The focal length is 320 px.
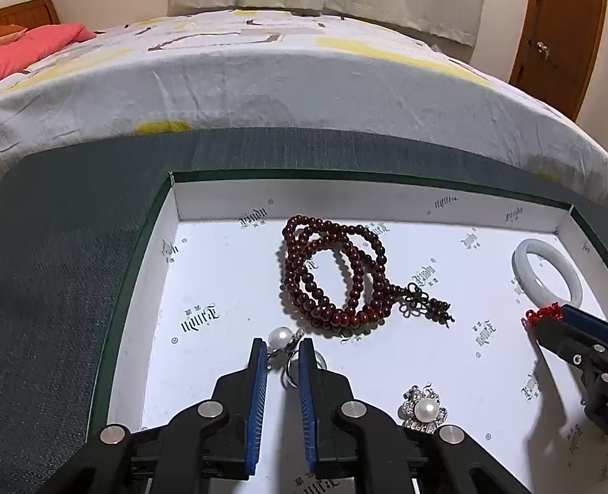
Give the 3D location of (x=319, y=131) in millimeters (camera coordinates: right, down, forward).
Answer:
(18, -126, 329)

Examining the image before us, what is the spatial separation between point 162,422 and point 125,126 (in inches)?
14.23

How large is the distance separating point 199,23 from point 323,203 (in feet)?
2.962

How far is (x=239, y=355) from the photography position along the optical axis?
128 mm

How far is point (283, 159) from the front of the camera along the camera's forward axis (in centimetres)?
27.8

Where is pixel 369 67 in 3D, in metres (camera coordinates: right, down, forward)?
(0.079, -0.212, 0.325)

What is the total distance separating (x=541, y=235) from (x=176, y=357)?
11.38 inches

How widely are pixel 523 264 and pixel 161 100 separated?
40.0 cm

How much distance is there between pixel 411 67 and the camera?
32.6 centimetres

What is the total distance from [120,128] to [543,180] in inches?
22.93

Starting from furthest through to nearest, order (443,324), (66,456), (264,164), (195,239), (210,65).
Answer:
(210,65) → (264,164) → (195,239) → (443,324) → (66,456)

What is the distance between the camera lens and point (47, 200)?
207mm

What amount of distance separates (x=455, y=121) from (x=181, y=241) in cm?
35.8

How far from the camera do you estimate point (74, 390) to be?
102mm

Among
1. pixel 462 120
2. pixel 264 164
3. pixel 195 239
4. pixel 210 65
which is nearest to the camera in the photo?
pixel 195 239

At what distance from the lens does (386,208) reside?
19.6cm

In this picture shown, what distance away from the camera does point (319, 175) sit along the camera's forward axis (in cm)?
18.0

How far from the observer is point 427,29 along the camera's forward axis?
1.308 metres

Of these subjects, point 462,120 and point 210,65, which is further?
point 462,120

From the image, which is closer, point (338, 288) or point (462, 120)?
point (338, 288)

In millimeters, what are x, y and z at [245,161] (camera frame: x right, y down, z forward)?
(-51, -78, 275)

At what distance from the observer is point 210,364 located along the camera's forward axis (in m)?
0.124

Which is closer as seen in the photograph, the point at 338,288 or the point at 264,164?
the point at 338,288
